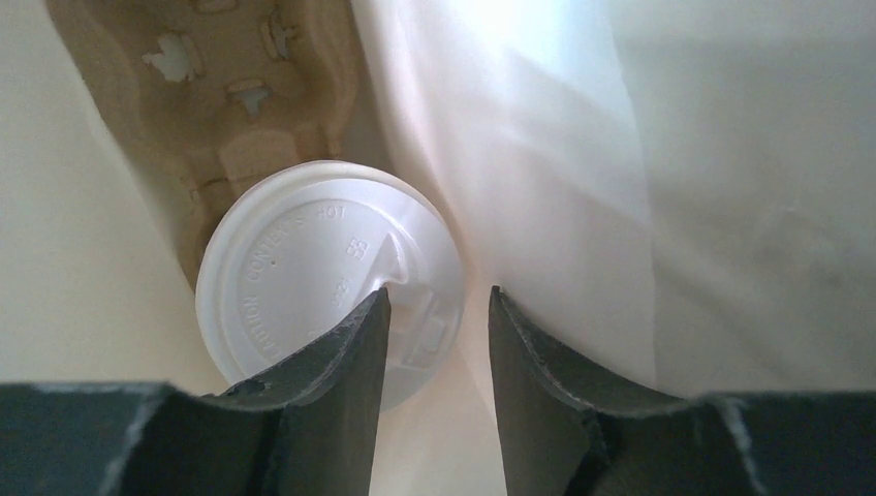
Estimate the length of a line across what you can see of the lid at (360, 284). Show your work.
True span ≈ 8.2 cm
Edge pixels: (203, 257), (463, 303)
Apparent span = √((463 − 203)² + (303 − 257)²) = 264 px
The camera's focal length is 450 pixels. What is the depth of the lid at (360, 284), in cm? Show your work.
Distance from the camera = focal length × true span ÷ apparent span = 450 × 8.2 ÷ 264 = 14.0 cm
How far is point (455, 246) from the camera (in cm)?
15.5
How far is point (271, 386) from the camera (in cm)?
7.3
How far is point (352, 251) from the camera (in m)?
0.142
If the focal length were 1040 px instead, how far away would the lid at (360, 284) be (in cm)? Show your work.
Distance from the camera = focal length × true span ÷ apparent span = 1040 × 8.2 ÷ 264 = 32.3 cm
